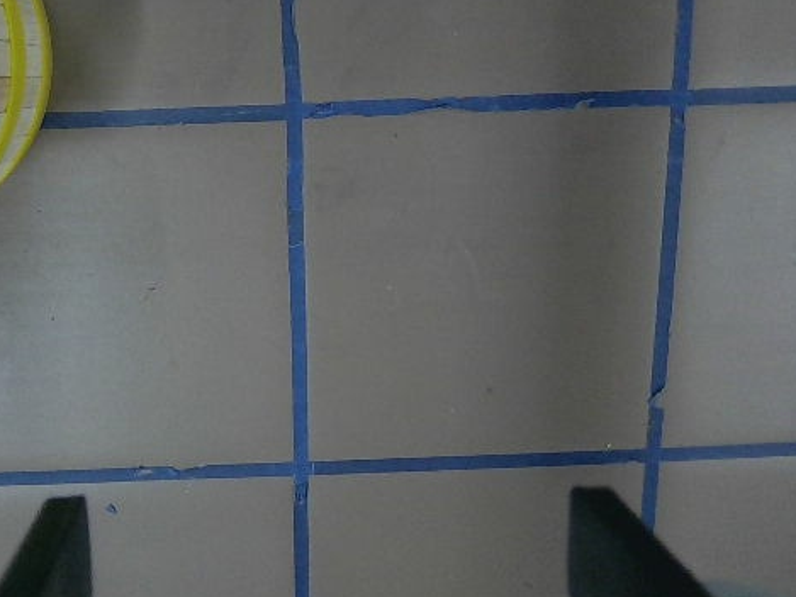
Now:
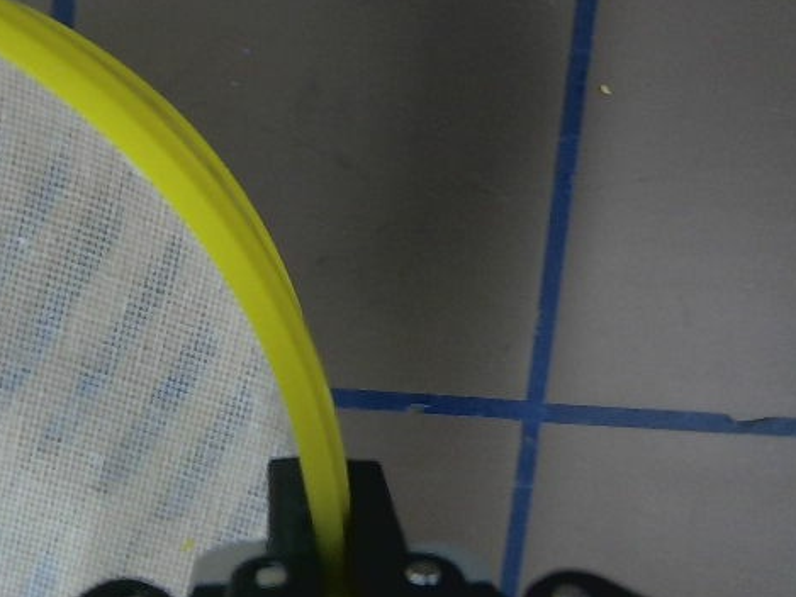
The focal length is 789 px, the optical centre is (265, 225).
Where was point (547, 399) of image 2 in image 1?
[692, 87]
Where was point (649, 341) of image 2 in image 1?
[774, 29]
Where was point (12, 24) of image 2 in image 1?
moved
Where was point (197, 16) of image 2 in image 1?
out of view
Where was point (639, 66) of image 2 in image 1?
out of view
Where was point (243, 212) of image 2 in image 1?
moved
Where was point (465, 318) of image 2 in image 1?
[619, 25]
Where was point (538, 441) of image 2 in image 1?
[688, 124]
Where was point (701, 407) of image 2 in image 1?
out of view
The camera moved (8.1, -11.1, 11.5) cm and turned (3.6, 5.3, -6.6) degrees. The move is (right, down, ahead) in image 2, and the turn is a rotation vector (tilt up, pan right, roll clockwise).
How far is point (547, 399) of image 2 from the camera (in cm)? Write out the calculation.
Match in image 1: (692, 87)
Lens distortion: small
Without the rotation = (692, 87) rotated by (-3.6, -5.3, 6.6) degrees = (609, 186)
Shift in y = 186 - 399 = -213 px
Pixels from centre = 186 - 225 = -39 px
Depth = (focal length * move down - pixels from centre * move ahead) / shift = (789 * (-11.1) - (-39) * 11.5) / (-213) = (-8757.9 - (-448.5)) / (-213) = -8309.4 / (-213) = 39.0 cm
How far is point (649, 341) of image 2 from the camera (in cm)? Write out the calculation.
Match in image 1: (774, 29)
Lens distortion: small
Without the rotation = (774, 29) rotated by (-3.6, -5.3, 6.6) degrees = (686, 141)
Shift in y = 141 - 341 = -200 px
Pixels from centre = 141 - 225 = -84 px
Depth = (focal length * move down - pixels from centre * move ahead) / shift = (789 * (-11.1) - (-84) * 11.5) / (-200) = (-8757.9 - (-966)) / (-200) = -7791.9 / (-200) = 39.0 cm
